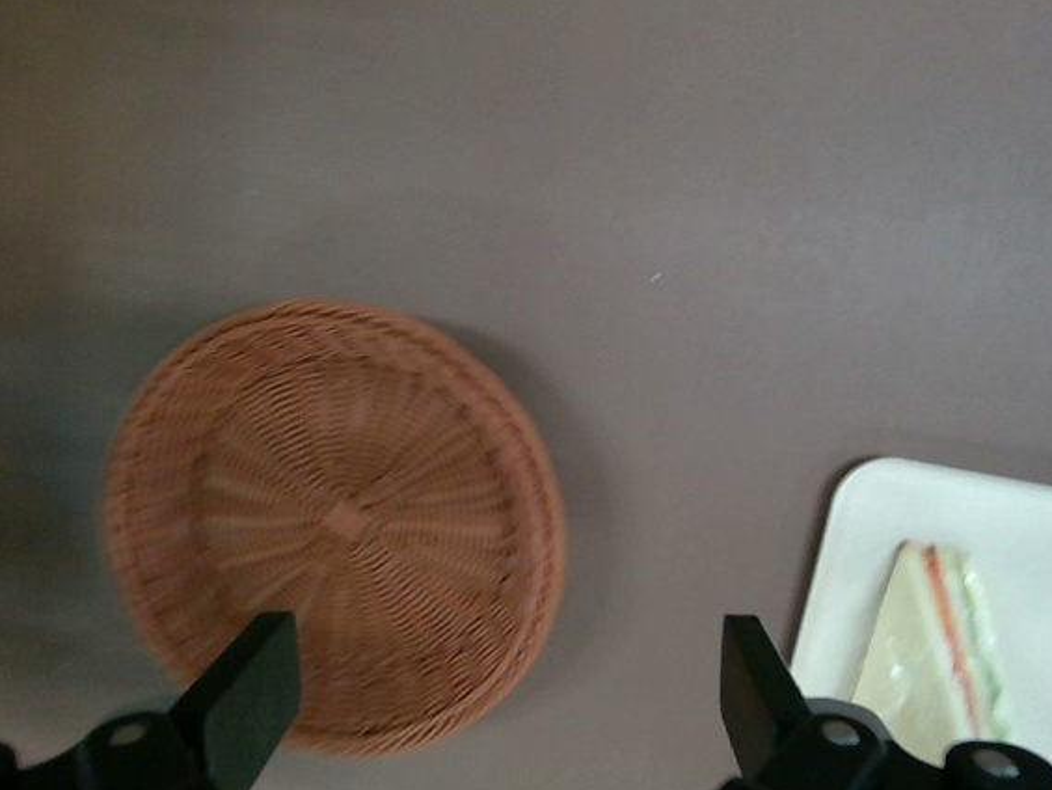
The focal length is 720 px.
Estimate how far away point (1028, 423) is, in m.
0.454
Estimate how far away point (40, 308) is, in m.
0.489
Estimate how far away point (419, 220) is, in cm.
46.1
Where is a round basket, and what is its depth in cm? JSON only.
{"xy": [336, 520], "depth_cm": 48.0}
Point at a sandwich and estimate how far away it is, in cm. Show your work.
Location: (941, 651)
Edge pixels: (864, 662), (995, 638)
Size in the image = √((995 − 864)² + (662 − 638)²) = 133 px
True size ≈ 8.7 cm
Distance from the camera = focal length × true size / size in the image = 720 × 8.7 / 133 = 47.1 cm
